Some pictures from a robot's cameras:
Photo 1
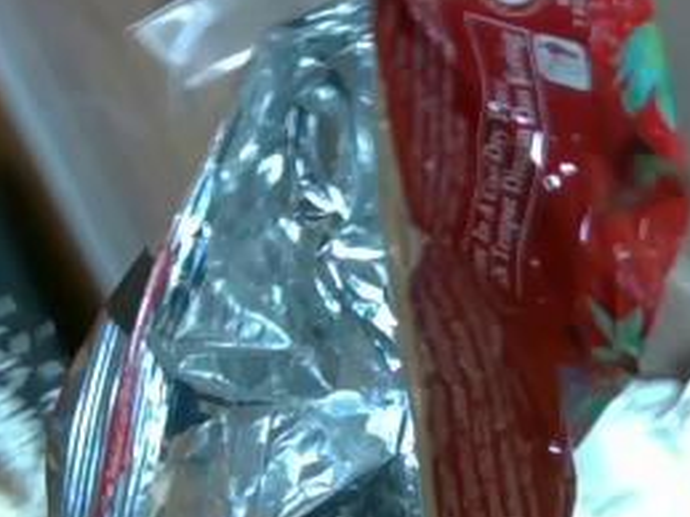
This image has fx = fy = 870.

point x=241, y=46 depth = 13.4 inches.
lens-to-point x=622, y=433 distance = 11.2 inches.
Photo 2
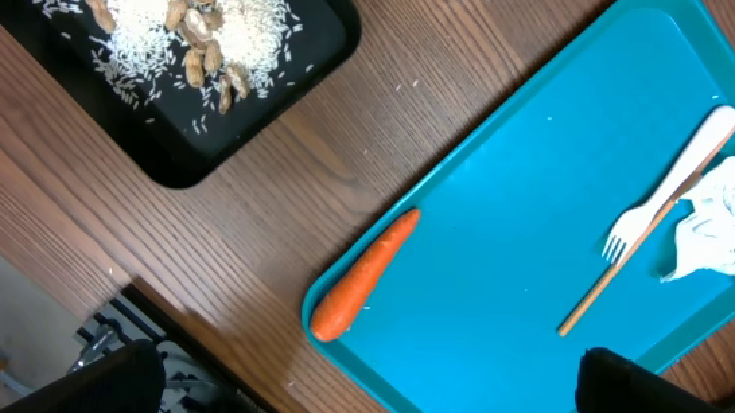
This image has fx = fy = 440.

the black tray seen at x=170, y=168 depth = 13.6 inches.
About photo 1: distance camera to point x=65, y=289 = 13.4 inches.
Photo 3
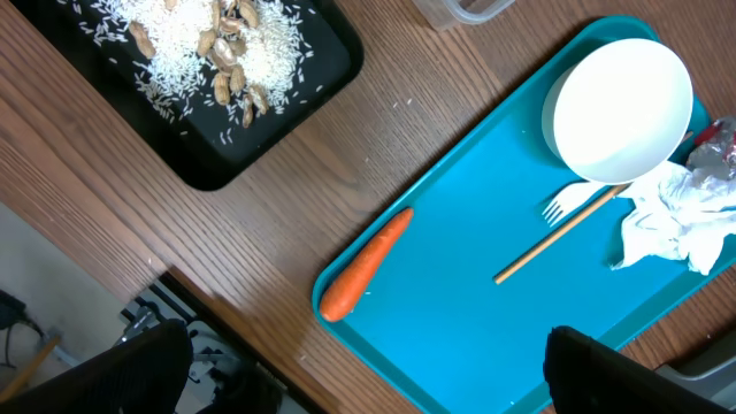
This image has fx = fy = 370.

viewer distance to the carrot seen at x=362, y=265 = 14.1 inches.
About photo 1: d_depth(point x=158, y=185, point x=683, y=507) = 2.4 inches.
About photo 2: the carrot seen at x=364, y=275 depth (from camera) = 14.1 inches.
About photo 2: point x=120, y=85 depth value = 12.9 inches.
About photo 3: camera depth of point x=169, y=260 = 14.4 inches.
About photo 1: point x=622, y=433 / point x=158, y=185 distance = 7.5 inches.
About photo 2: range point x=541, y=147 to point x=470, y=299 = 5.7 inches.
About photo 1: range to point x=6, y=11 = 14.1 inches.
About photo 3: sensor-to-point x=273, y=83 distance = 12.7 inches.
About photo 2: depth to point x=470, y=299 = 15.4 inches.
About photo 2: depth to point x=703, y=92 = 14.0 inches.
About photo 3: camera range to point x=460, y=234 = 14.9 inches.
